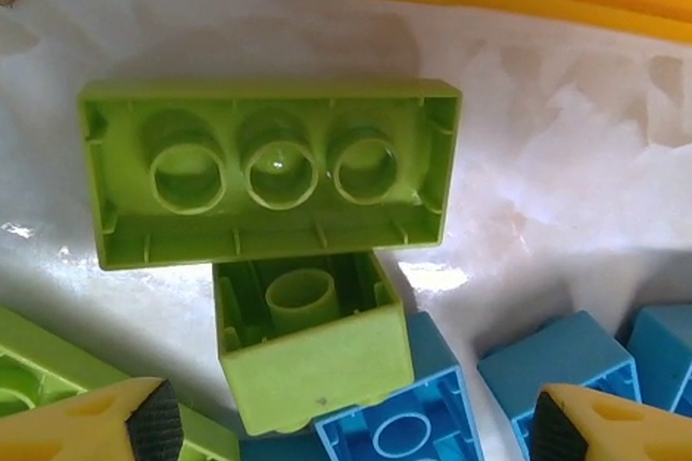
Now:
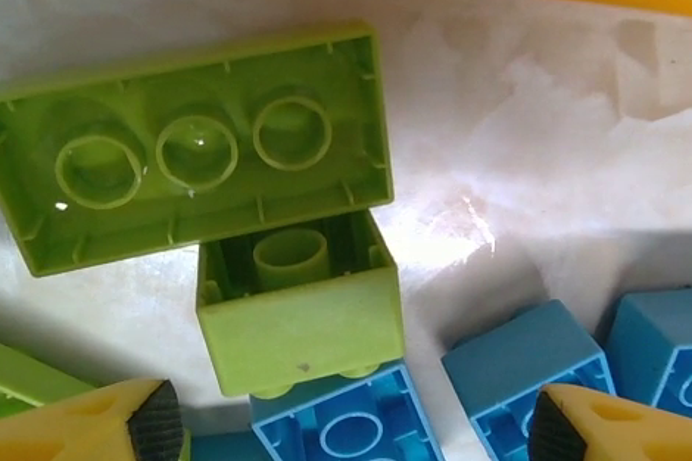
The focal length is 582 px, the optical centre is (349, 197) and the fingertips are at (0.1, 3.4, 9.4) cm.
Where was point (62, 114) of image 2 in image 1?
[167, 121]
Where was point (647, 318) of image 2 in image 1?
[665, 329]
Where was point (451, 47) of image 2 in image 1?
[507, 74]
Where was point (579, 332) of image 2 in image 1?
[608, 340]
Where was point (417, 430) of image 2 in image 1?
[460, 431]
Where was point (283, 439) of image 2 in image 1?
[338, 439]
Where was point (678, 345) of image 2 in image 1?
out of view
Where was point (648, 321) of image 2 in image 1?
[667, 332]
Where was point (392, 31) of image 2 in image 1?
[459, 56]
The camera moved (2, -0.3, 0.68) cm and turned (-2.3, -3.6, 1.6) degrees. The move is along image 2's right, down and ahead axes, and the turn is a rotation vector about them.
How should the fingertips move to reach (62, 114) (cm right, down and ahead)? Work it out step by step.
In image 1: (167, 121)
Lens distortion: small
With the camera's turn undone = (167, 121) rotated by (2.3, 3.6, -1.6) degrees = (203, 103)
Disparity in x = 203 - 62 = 141 px
Pixels from centre = 203 - 349 = -146 px
Depth = (focal length × move right - pixels from centre × move ahead) / disparity = (582 × 2 - (-146) × 0.68) / 141 = (1164 - (-99.28)) / 141 = 1263.28 / 141 = 9.0 cm
Right of the camera = (x - centre x) × depth / focal length = (62 - 349) × 9.0 / 582 = -4.4 cm
Down from the camera = (y - centre y) × depth / focal length = (114 - 197) × 9.0 / 582 = -1.3 cm
From the fingertips = (right, down, depth) - fingertips = (-4.4, -1.3, 9.0) - (0.1, 3.4, 9.4) = (-4.5, -4.7, -0.4) cm
Between the fingers? no
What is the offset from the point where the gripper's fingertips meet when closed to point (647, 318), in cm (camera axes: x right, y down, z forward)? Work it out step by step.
In image 1: (665, 329)
Lens distortion: small
With the camera's turn undone = (665, 329) rotated by (2.3, 3.6, -1.6) degrees = (715, 299)
Disparity in x = 715 - 647 = 68 px
Pixels from centre = 715 - 349 = 366 px
Depth = (focal length × move right - pixels from centre × move ahead) / disparity = (582 × 2 - 366 × 0.68) / 68 = (1164 - 248.88) / 68 = 915.12 / 68 = 13.5 cm
Right of the camera = (x - centre x) × depth / focal length = (647 - 349) × 13.5 / 582 = 6.9 cm
Down from the camera = (y - centre y) × depth / focal length = (318 - 197) × 13.5 / 582 = 2.8 cm
From the fingertips = (right, down, depth) - fingertips = (6.9, 2.8, 13.5) - (0.1, 3.4, 9.4) = (6.8, -0.6, 4.1) cm
Between the fingers? no
